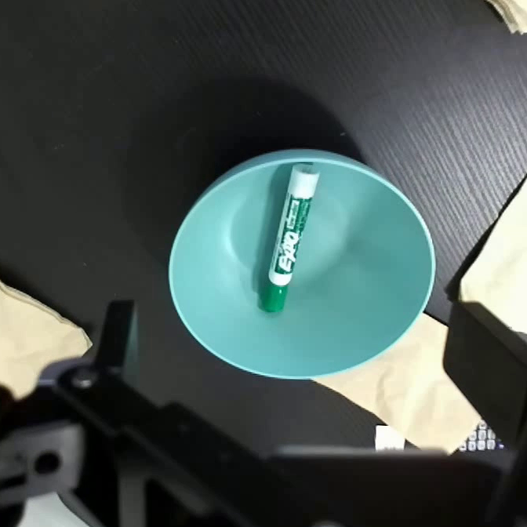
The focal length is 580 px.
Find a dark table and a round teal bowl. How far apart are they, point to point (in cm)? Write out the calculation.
Dark table: at (28, 114), depth: about 40.3 cm
Round teal bowl: at (365, 303), depth: about 43.4 cm
Offset in the image plane: about 28.0 cm
Depth offset = 43.4 - 40.3 = 3.1 cm
Total distance = sqrt(offset in the image plane^2 + depth offset^2) = sqrt(28.0^2 + 3.1^2) = 28.2 cm
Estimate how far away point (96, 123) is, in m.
0.40
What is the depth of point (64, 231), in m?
0.45
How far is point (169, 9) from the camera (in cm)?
36.4
